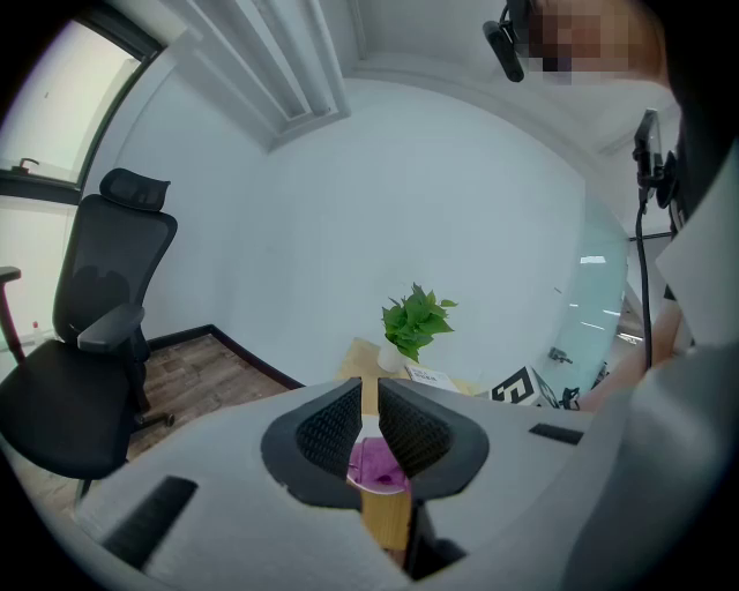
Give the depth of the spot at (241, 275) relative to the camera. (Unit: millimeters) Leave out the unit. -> 1152
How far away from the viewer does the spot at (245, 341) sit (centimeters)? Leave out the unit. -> 119.1
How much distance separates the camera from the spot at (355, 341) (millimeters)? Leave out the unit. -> 652
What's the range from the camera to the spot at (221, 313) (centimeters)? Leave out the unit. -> 121.4
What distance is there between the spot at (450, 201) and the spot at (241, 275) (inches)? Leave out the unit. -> 60.1
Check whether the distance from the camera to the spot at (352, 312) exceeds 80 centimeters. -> yes
